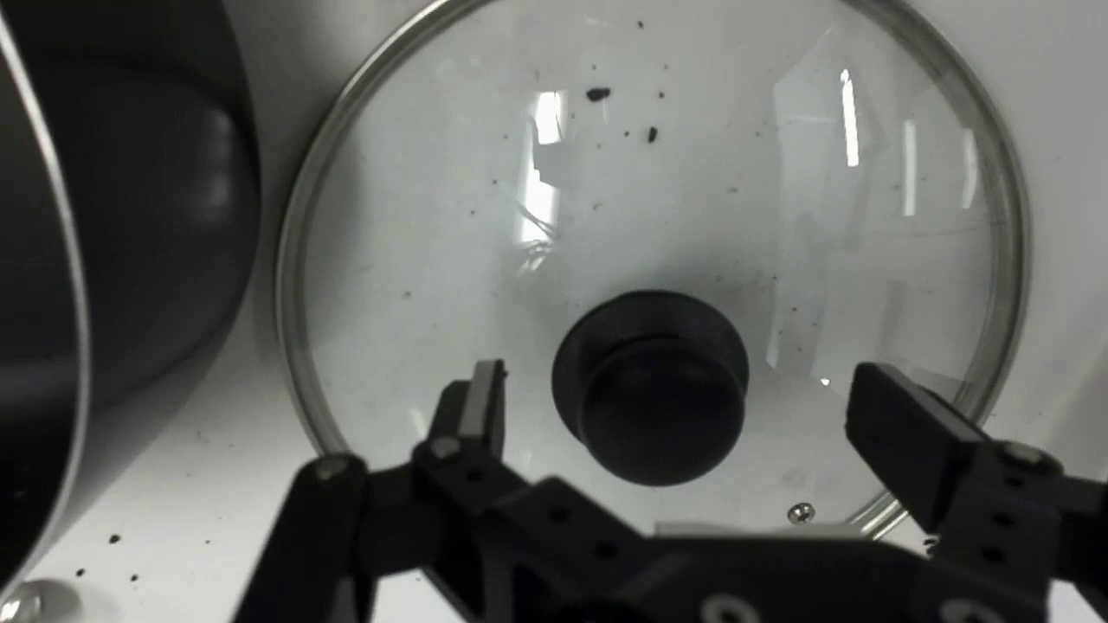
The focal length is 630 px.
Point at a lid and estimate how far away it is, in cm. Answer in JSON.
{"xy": [698, 189], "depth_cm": 20.5}
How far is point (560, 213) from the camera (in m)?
0.209
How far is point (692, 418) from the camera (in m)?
0.189
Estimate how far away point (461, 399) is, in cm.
14.0
